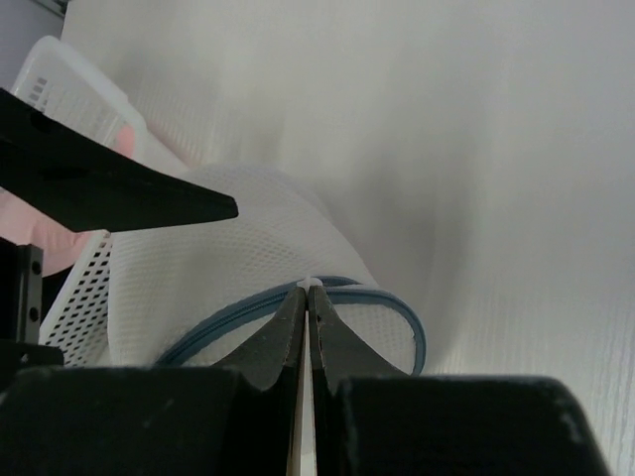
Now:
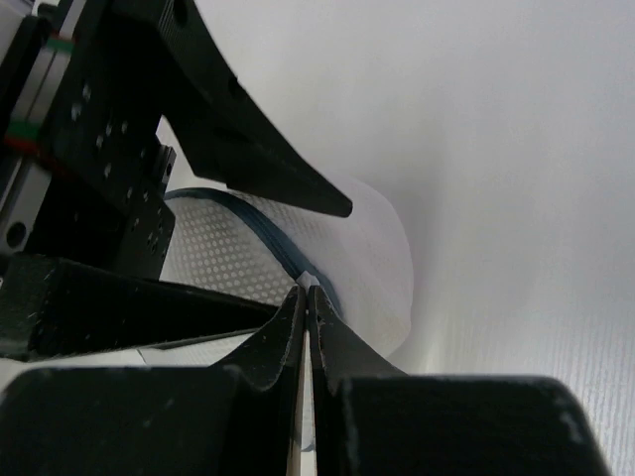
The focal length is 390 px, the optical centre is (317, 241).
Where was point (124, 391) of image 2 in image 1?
on the gripper
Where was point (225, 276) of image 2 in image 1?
hidden
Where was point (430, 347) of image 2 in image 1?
hidden
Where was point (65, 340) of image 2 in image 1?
on the gripper
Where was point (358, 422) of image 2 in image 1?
on the gripper
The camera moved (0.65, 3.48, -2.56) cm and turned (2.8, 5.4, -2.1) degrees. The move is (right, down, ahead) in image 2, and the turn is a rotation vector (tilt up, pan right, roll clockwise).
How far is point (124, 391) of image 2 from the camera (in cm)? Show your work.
In image 1: it moves with the camera, so can't triangulate
Depth ≈ 3.2 cm
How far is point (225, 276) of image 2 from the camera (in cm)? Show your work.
In image 1: hidden, so can't triangulate
Depth ≈ 18.3 cm
